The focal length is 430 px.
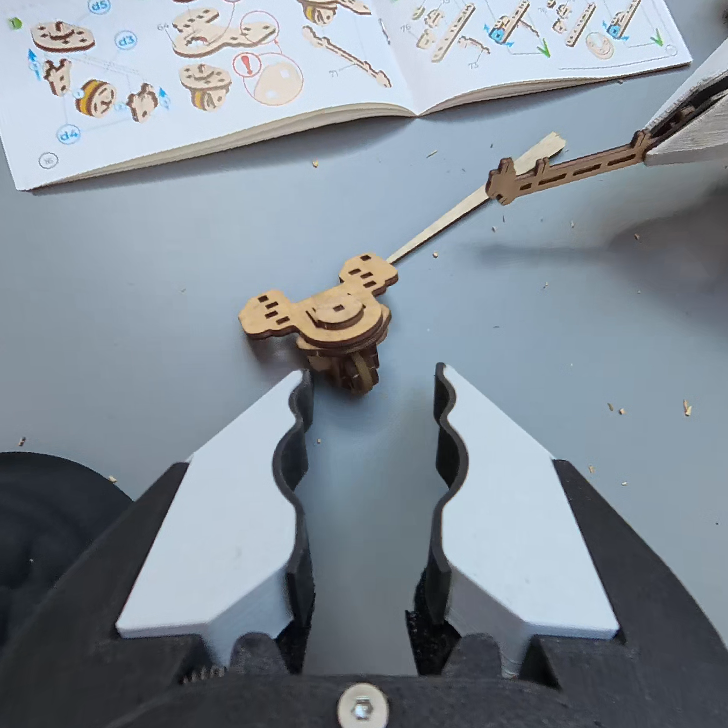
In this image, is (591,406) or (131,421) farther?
(591,406)

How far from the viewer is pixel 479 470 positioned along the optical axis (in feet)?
0.289

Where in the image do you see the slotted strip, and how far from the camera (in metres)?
[564, 173], 0.167 metres

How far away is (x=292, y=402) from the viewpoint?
115mm

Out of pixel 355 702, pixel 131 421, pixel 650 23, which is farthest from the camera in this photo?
pixel 650 23

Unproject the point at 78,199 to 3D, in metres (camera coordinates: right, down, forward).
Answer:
(-0.101, -0.057, 0.164)

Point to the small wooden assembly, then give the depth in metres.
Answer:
[323,321], 0.136 metres

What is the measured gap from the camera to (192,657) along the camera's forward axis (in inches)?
2.25

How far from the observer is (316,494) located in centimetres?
14.7

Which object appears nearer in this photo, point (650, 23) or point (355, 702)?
point (355, 702)

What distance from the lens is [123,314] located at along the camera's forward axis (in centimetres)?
15.5

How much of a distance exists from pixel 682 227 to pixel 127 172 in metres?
0.236

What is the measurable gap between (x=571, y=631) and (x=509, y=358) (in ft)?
0.412

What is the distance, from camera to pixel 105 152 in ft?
0.543

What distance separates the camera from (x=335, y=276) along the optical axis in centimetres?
17.1

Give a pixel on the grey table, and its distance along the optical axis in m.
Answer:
[28, 312], 0.150 m

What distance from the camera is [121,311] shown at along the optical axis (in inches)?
6.11

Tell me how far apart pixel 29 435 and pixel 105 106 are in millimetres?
120

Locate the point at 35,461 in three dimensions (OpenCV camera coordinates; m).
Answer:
(-0.097, 0.030, 0.129)

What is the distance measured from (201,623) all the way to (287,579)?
0.014m
